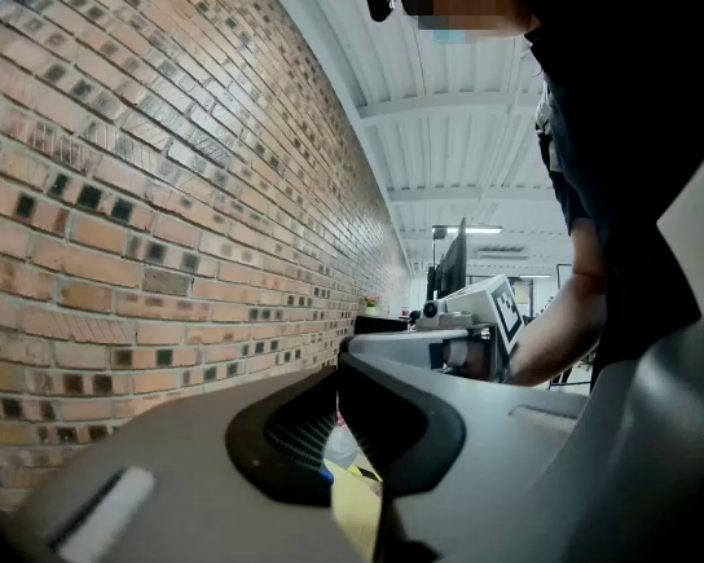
I need to know which is nearer the camera, pixel (429,360) or pixel (243,212).
=> That would be pixel (429,360).
distance from camera to pixel (161,307), in cm?
=> It's 33.7 centimetres away.
Please give distance of pixel (364,207) from pixel (507,203). In cm, please.
=> They're about 300.2 centimetres apart.
Straight-line distance, pixel (243,212) to pixel (219,202), in cm?
=> approx 9.3 centimetres
Work out which of pixel (364,207) and pixel (219,202) is closer to the camera.
=> Pixel (219,202).
